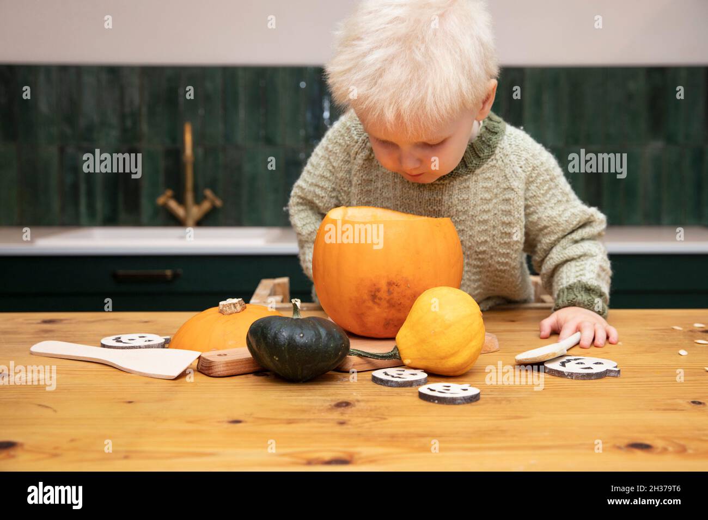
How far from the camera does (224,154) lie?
8.45 ft

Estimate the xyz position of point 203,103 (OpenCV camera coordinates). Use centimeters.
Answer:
(-57, -59, 255)

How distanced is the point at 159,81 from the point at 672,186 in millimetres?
2007

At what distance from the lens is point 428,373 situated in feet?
2.32

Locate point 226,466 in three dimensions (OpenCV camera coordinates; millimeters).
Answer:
(-88, 143, 464)

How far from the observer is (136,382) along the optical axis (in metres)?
0.67

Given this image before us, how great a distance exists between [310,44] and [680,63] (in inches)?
56.4

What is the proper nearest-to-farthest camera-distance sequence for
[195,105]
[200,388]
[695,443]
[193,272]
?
[695,443] < [200,388] < [193,272] < [195,105]

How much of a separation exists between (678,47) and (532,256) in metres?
1.86

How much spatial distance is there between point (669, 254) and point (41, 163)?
7.33 ft

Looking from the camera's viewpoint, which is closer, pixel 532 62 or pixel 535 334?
pixel 535 334

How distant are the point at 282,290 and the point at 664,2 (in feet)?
6.89

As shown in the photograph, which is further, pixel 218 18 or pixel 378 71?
pixel 218 18

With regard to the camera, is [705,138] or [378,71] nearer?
[378,71]

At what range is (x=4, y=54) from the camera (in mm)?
2545

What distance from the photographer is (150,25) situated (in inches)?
100

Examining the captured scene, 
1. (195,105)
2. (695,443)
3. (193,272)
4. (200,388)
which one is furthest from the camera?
(195,105)

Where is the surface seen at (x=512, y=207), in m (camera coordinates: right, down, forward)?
(0.27, -0.09, 1.16)

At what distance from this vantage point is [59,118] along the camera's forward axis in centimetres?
254

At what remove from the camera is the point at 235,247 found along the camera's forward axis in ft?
6.76

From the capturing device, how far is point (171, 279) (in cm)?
207

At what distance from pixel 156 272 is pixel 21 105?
1.01 m

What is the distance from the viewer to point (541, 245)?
1169 mm
